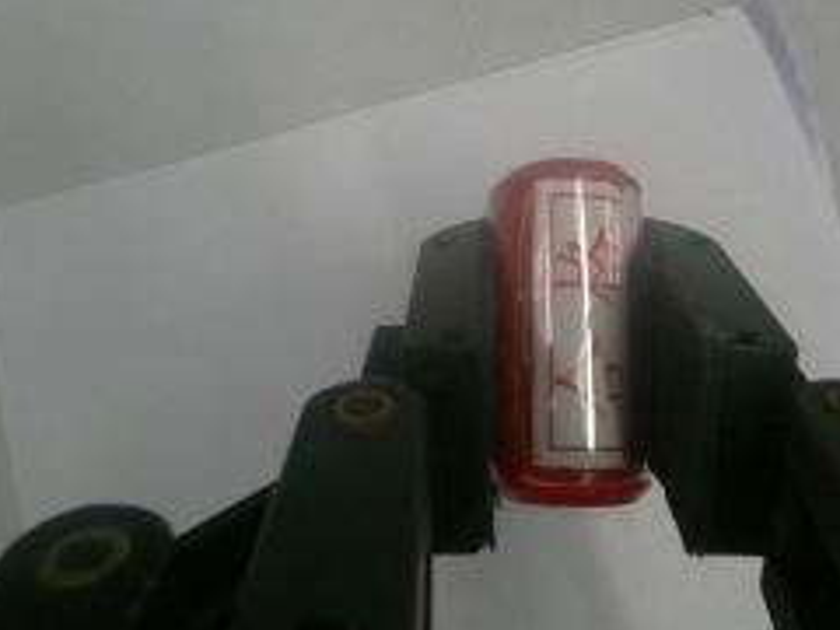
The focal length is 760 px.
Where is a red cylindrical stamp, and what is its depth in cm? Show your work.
Pixel: (565, 201)
Edges: (563, 159), (571, 502)
Span in the image = √((571 − 563)² + (502 − 159)²) = 343 px
True span ≈ 4.1 cm
Distance = focal length × true span / span in the image = 760 × 4.1 / 343 = 9.1 cm
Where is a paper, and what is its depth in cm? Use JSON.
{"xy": [194, 281], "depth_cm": 13.2}
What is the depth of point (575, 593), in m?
0.125
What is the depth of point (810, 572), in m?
0.068
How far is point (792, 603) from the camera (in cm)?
7.0
